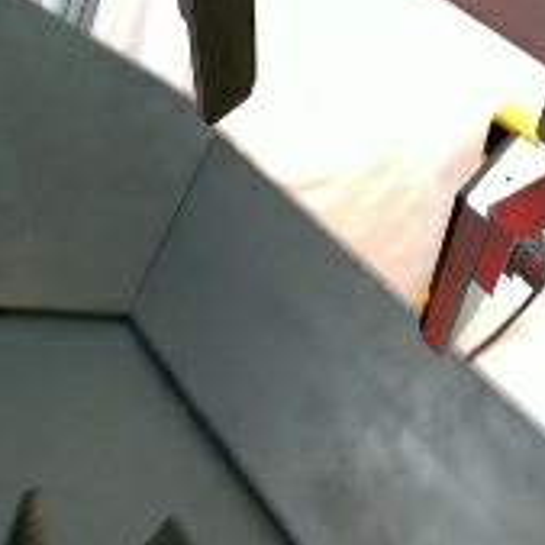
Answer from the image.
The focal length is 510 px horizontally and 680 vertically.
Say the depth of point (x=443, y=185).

Approx. 0.560 m

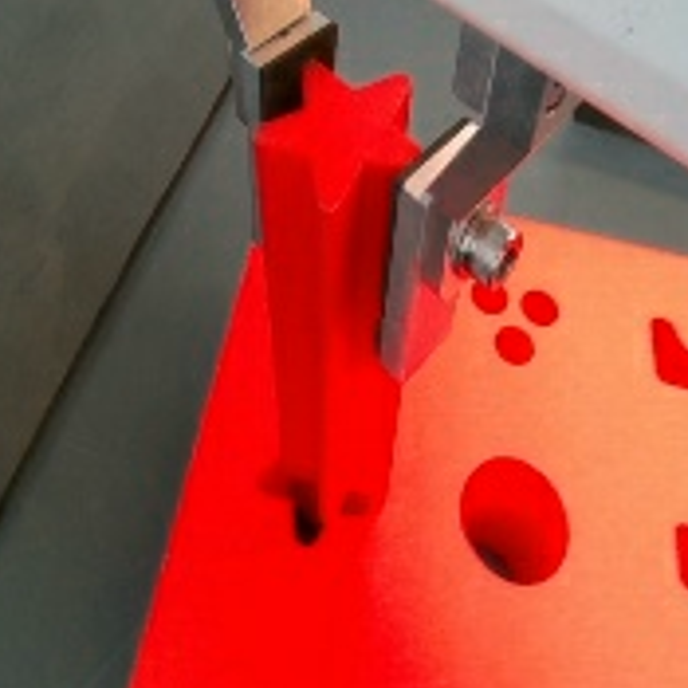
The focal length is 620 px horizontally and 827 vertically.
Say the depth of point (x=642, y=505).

Approx. 0.211 m

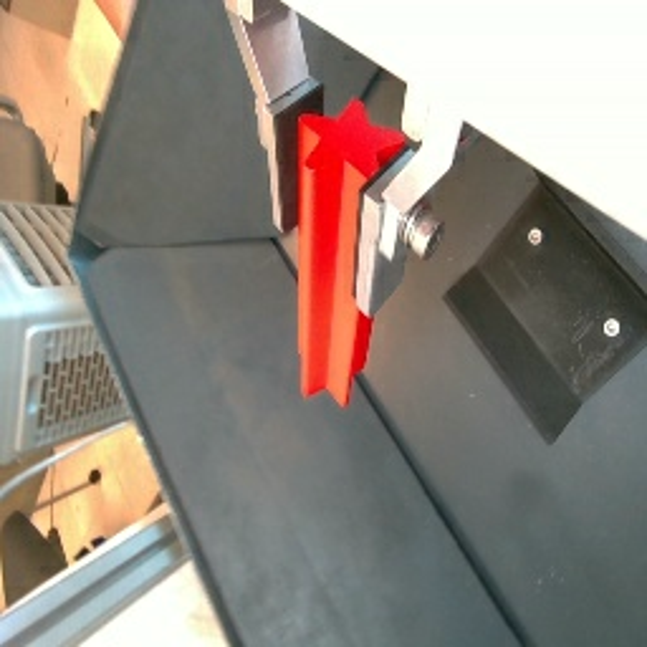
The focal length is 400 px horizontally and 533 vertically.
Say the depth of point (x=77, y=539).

Approx. 2.438 m

